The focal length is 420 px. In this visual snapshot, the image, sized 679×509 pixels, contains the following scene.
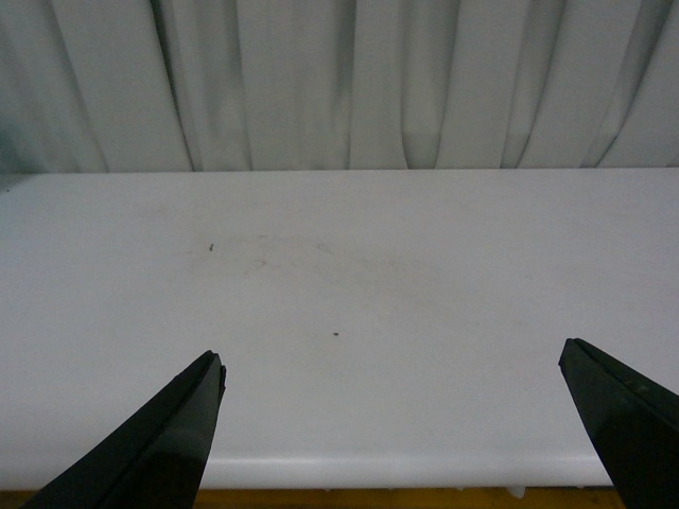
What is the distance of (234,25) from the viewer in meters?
0.537

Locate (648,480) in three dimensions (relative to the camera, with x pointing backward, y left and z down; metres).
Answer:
(-0.076, -0.056, 0.040)

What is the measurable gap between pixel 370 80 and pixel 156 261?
367 millimetres

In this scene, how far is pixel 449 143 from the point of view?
0.636 meters

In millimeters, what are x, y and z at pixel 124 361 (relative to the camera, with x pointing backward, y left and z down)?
(-357, 183, 86)

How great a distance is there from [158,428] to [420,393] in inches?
10.84

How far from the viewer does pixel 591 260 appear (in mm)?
487

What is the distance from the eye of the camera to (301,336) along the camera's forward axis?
37.8cm

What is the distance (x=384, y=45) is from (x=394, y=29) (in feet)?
0.072

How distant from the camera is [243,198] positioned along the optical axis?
2.028ft

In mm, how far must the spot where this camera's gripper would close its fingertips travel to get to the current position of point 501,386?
265

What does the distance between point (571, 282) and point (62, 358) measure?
497mm

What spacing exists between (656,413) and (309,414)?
0.264m

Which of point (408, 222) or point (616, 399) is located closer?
point (616, 399)

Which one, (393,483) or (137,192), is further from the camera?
(137,192)

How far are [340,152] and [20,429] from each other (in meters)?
0.501

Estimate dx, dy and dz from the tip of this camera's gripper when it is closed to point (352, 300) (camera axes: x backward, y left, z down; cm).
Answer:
(-32.0, -0.5, 1.8)

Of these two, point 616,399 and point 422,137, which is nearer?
point 616,399

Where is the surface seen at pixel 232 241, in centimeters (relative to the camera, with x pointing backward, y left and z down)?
(-52.1, 13.2, -2.3)

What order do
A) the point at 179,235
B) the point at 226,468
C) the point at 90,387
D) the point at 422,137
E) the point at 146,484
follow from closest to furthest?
the point at 146,484 → the point at 226,468 → the point at 90,387 → the point at 179,235 → the point at 422,137

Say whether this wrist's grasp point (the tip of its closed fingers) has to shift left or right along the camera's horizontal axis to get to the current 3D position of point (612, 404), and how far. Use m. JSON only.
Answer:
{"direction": "right", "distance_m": 0.046}

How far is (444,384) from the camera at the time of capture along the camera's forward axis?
32.9cm

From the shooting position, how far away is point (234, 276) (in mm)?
461

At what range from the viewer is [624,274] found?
1.521ft

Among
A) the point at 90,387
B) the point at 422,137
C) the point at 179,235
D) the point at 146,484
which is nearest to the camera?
the point at 146,484

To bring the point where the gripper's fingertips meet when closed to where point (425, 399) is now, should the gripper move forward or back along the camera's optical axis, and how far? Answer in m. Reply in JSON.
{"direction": "forward", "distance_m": 0.217}

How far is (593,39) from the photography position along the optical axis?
554mm
